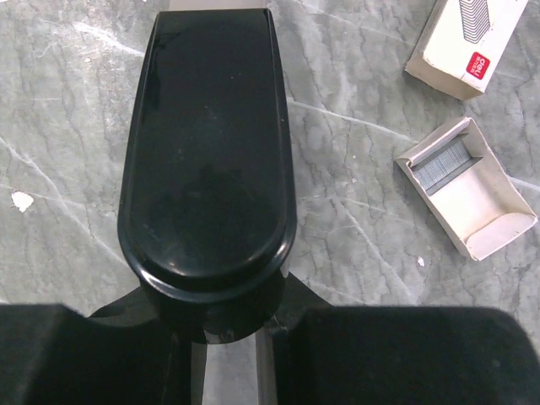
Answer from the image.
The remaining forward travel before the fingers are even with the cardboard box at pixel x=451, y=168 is 1.3 in.
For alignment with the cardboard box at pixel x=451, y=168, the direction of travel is right.
